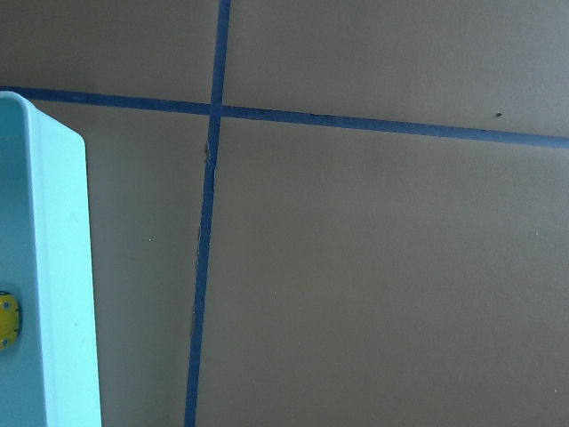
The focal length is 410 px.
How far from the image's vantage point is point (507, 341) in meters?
0.39

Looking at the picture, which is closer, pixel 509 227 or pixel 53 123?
pixel 53 123

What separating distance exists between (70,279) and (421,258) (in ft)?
0.99

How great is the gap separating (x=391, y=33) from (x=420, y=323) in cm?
27.0

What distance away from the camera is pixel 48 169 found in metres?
0.29

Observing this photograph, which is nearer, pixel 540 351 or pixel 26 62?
pixel 26 62

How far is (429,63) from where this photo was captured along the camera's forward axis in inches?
14.93

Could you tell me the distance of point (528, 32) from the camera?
382mm

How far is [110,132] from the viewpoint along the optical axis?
1.209ft

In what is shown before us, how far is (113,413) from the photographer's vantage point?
0.38 meters

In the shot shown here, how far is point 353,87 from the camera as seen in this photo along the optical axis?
0.38 meters

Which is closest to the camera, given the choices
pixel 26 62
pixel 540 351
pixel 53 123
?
pixel 53 123

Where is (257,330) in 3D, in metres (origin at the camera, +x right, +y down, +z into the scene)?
(-0.026, 0.109, 0.379)

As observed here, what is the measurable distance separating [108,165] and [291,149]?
0.17 metres

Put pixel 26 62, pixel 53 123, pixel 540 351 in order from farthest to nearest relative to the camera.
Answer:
pixel 540 351
pixel 26 62
pixel 53 123

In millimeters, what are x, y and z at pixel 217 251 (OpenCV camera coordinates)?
(-62, 36, 375)

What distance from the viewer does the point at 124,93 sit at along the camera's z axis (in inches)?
14.50

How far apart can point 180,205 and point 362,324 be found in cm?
20.0

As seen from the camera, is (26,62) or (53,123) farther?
(26,62)

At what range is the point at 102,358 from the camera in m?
0.37

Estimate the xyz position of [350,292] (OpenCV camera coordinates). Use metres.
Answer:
(0.060, 0.074, 0.382)

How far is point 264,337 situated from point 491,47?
34.1cm

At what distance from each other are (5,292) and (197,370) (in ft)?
0.61
